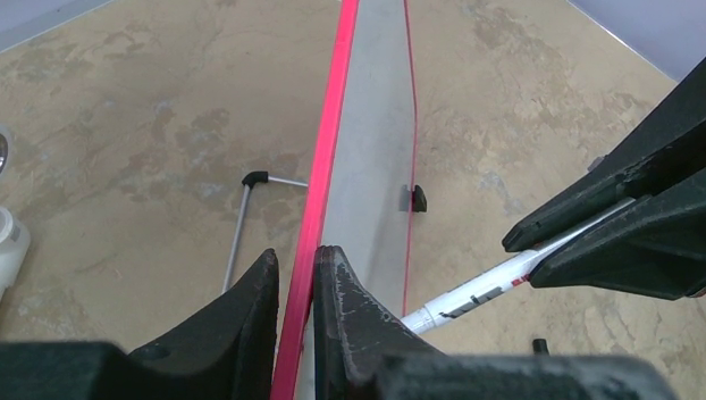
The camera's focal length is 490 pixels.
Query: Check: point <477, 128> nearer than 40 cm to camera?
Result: no
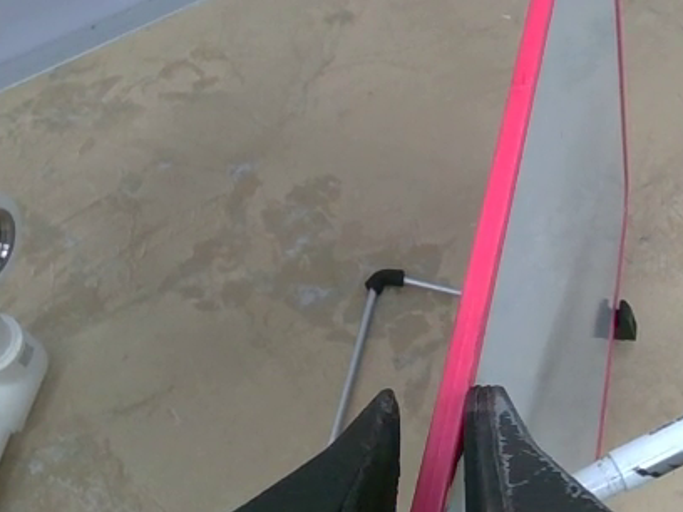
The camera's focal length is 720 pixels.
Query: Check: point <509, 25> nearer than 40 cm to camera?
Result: no
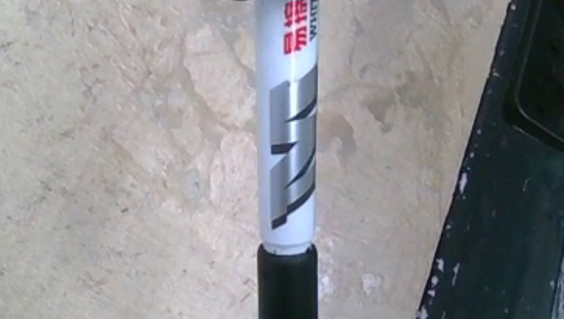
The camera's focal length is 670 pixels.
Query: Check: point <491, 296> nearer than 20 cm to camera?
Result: no
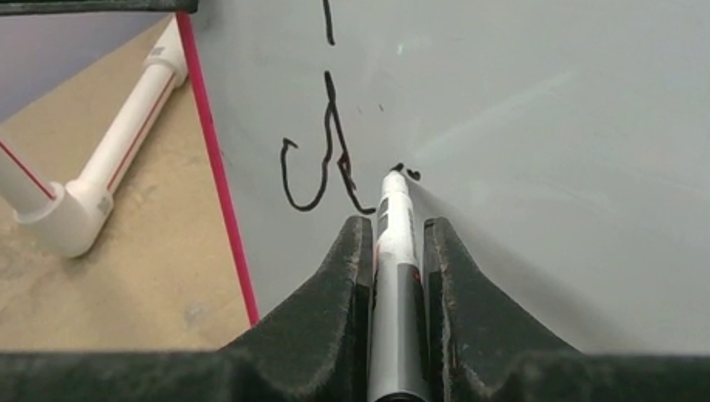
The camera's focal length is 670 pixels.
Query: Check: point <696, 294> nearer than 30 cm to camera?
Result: yes
